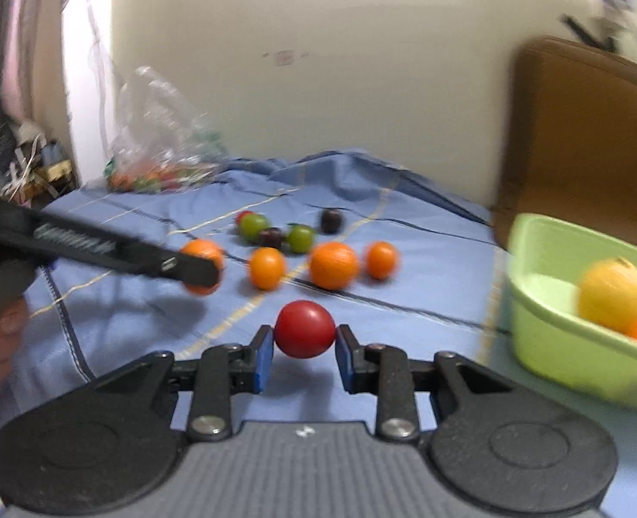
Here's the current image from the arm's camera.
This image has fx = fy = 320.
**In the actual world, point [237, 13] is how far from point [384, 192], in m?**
0.428 m

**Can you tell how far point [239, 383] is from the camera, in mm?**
92 mm

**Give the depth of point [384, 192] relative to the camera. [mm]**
428 mm

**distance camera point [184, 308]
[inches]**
8.9 in

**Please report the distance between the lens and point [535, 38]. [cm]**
26.7 cm

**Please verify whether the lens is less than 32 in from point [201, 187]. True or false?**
True

